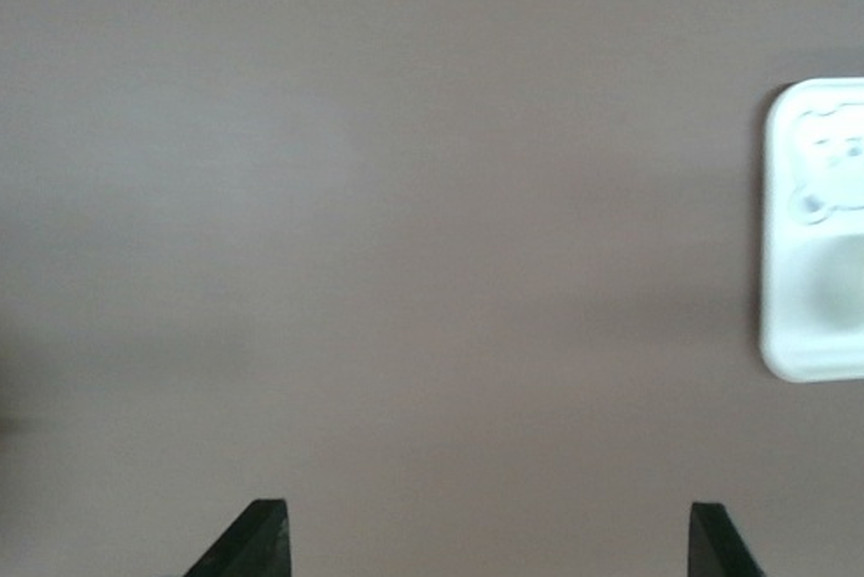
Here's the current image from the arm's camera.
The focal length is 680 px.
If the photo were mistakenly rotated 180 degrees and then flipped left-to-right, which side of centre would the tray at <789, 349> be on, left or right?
Right

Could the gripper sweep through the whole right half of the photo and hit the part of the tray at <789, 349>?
Yes

